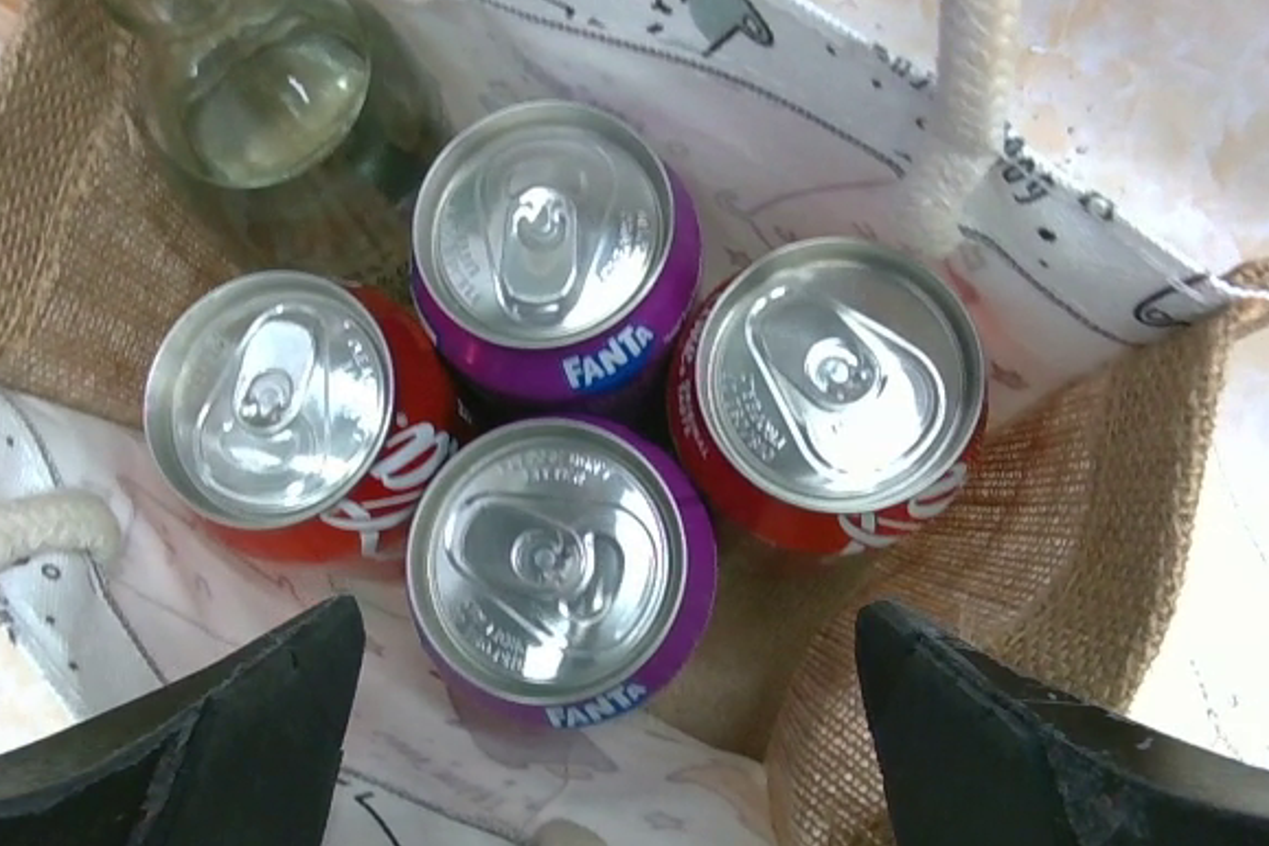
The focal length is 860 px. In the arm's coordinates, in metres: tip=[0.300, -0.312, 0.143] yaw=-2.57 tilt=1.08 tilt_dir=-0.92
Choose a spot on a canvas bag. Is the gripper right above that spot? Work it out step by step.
Canvas bag: at (51, 261)
Where the gripper would land: (620, 628)
Offset right in the picture ≈ -0.114 m
Offset up in the picture ≈ 0.074 m
Picture right, in the arm's axes = (cos(yaw), sin(yaw)) = (cos(-2.57), sin(-2.57)) = (-0.841, -0.541)
Picture up, in the arm's axes = (-sin(yaw), cos(yaw)) = (0.541, -0.841)
Move = offset right · picture right + offset up · picture up = -0.114 · (-0.841, -0.541) + 0.074 · (0.541, -0.841) = (0.136, -0.001) m
Goal = tip + move = (0.300, -0.312) + (0.136, -0.001) = (0.436, -0.313) m
Distance to move = √(0.136² + (-0.001)²) = 0.136 m
Lined up (within 0.02 m)? 0.136 ≥ 0.02, so no
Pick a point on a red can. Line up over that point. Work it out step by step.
Red can: at (825, 391)
Where the gripper would land: (620, 628)
Offset right in the picture ≈ 0.039 m
Offset up in the picture ≈ 0.045 m
Picture right, in the arm's axes = (cos(yaw), sin(yaw)) = (cos(-2.57), sin(-2.57)) = (-0.841, -0.541)
Picture up, in the arm's axes = (-sin(yaw), cos(yaw)) = (0.541, -0.841)
Move = offset right · picture right + offset up · picture up = 0.039 · (-0.841, -0.541) + 0.045 · (0.541, -0.841) = (-0.008, -0.059) m
Goal = tip + move = (0.300, -0.312) + (-0.008, -0.059) = (0.292, -0.371) m
Distance to move = √((-0.008)² + (-0.059)²) = 0.060 m
Lined up already (within 0.02 m)? 0.060 ≥ 0.02, so no
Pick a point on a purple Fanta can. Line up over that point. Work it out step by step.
Purple Fanta can: at (557, 233)
Where the gripper would land: (620, 628)
Offset right in the picture ≈ -0.012 m
Offset up in the picture ≈ 0.079 m
Picture right, in the arm's axes = (cos(yaw), sin(yaw)) = (cos(-2.57), sin(-2.57)) = (-0.841, -0.541)
Picture up, in the arm's axes = (-sin(yaw), cos(yaw)) = (0.541, -0.841)
Move = offset right · picture right + offset up · picture up = -0.012 · (-0.841, -0.541) + 0.079 · (0.541, -0.841) = (0.053, -0.060) m
Goal = tip + move = (0.300, -0.312) + (0.053, -0.060) = (0.353, -0.372) m
Distance to move = √(0.053² + (-0.060)²) = 0.080 m
Lined up already (within 0.02 m)? 0.080 ≥ 0.02, so no
